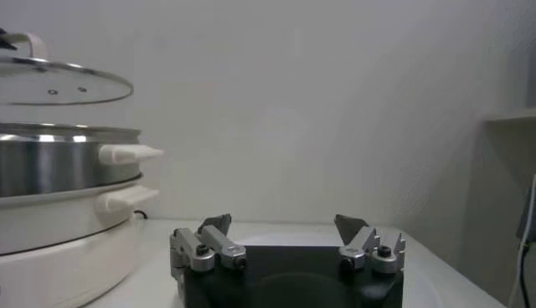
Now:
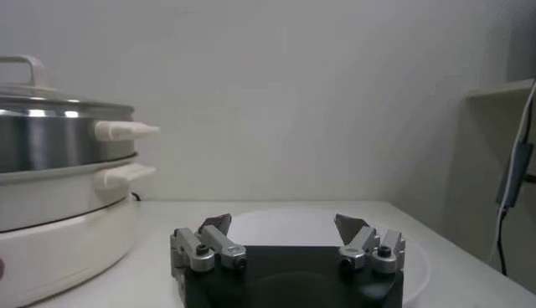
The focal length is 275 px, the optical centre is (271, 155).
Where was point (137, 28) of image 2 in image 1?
[153, 51]
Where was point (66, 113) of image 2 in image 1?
[74, 138]
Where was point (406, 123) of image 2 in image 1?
[419, 148]
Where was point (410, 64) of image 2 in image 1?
[423, 89]
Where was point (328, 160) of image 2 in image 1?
[337, 184]
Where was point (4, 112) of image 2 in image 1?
[15, 137]
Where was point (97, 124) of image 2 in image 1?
[101, 148]
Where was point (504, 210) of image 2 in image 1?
[526, 245]
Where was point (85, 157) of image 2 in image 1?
[89, 181]
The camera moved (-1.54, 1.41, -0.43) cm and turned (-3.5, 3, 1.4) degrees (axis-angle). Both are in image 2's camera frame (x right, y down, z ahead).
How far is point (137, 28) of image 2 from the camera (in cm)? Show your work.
Same point in image 1: (153, 51)
Lens distortion: small
Corrected for the turn = (153, 51) rotated by (3.5, -3, -1.4) degrees = (129, 32)
Parallax in x = 129 - 137 = -8 px, too small to triangulate
Depth by eye ≈ 65.5 cm
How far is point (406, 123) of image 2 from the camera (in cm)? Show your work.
Same point in image 1: (419, 148)
Lens distortion: small
Corrected for the turn = (419, 148) rotated by (3.5, -3, -1.4) degrees = (401, 128)
Parallax in x = 401 - 406 = -5 px, too small to triangulate
Depth by eye ≈ 69.6 cm
